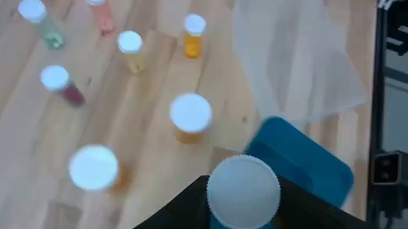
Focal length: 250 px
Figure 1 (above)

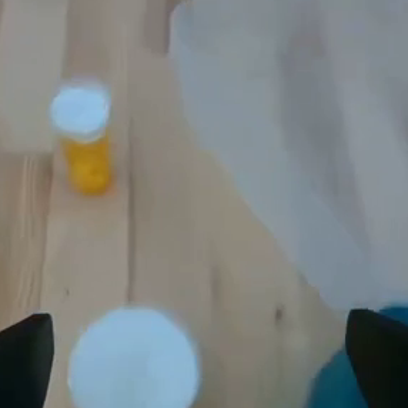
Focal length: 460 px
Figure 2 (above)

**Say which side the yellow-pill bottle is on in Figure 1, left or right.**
left

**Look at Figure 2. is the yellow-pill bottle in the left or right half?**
left

